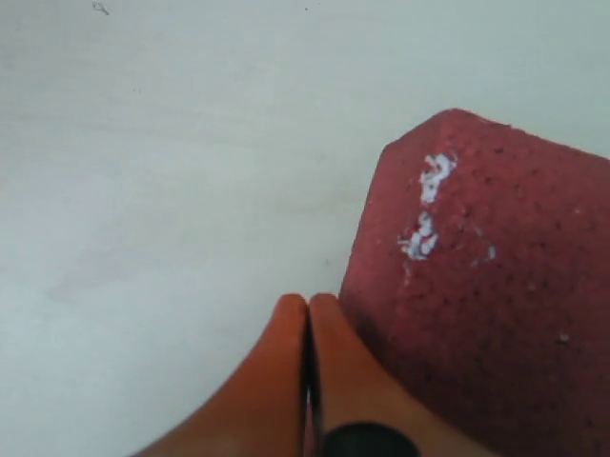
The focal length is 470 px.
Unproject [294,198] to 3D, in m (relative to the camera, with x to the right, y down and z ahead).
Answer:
(-0.004, -0.004, 0.187)

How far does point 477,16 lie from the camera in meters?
0.215

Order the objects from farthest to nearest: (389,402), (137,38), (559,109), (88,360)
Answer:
1. (559,109)
2. (137,38)
3. (88,360)
4. (389,402)

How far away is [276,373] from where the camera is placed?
0.080 meters

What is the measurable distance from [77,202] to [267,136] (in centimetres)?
7.6

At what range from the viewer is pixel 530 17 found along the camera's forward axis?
219 millimetres

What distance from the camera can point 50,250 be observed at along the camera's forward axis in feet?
0.561

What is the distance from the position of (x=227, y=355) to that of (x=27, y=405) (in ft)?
0.224

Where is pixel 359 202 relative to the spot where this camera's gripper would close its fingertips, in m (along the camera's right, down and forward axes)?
(0.021, -0.034, 0.072)

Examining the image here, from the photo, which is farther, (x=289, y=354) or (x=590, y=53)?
(x=590, y=53)

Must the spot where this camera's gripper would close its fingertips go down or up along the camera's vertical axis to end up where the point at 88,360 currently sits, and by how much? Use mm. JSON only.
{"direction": "down", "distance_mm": 22}

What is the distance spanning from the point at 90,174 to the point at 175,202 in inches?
1.30

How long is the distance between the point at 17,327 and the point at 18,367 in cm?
1.3

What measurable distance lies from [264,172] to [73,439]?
0.115 metres

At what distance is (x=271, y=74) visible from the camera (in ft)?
0.642

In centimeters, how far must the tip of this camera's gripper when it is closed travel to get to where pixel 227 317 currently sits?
6.4

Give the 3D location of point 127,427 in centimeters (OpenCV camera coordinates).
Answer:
(-6.1, 7.6, 16.4)

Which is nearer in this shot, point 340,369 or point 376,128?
point 340,369

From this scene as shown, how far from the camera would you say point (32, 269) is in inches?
6.65

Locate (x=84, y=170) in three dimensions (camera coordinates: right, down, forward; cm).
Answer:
(-8.3, -1.4, 17.8)

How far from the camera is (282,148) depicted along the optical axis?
19.0 centimetres

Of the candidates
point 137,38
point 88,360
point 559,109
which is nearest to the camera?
point 88,360

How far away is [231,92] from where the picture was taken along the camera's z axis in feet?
0.629

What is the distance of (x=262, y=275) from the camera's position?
0.590 ft

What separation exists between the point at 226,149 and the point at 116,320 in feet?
0.248

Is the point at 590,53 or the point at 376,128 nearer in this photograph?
the point at 376,128

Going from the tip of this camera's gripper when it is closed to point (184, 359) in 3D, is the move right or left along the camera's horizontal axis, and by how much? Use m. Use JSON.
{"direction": "left", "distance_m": 0.045}
